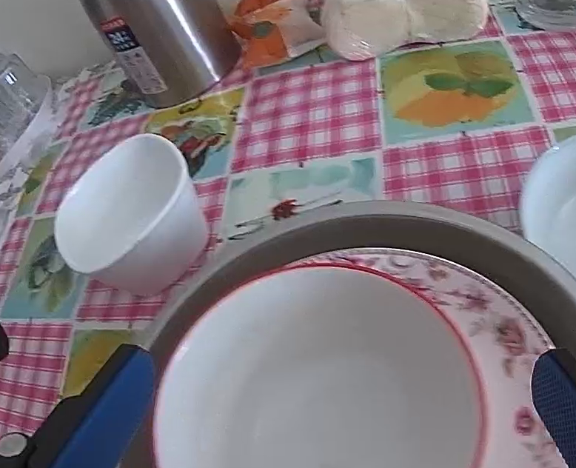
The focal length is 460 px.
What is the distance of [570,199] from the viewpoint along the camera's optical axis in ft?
0.702

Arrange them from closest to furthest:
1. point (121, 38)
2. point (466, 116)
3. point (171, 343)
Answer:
point (171, 343), point (466, 116), point (121, 38)

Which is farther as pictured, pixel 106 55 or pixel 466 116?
pixel 106 55

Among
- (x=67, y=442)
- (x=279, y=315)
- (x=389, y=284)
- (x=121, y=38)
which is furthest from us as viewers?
(x=121, y=38)

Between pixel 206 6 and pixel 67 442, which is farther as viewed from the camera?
pixel 206 6

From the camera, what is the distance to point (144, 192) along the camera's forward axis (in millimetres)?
360

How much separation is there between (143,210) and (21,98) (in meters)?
0.388

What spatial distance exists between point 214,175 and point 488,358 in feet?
0.866

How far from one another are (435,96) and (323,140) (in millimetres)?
95

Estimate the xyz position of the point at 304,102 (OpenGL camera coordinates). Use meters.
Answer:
(0.013, 0.113, -0.382)

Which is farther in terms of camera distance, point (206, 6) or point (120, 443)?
point (206, 6)

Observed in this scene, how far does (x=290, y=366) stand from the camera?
0.629ft

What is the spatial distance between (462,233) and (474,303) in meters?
0.033

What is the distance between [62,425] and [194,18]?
1.375 feet

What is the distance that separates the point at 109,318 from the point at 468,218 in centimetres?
26.5

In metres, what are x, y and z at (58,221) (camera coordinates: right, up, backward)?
(-0.175, 0.008, -0.314)

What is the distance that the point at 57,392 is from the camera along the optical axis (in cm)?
30.5

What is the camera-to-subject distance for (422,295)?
14.7cm

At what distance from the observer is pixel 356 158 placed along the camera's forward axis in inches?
12.95

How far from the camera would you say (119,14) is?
376mm

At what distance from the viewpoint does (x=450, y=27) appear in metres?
0.351

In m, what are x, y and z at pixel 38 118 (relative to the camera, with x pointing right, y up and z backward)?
(-0.364, 0.159, -0.571)

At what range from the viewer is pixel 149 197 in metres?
0.364
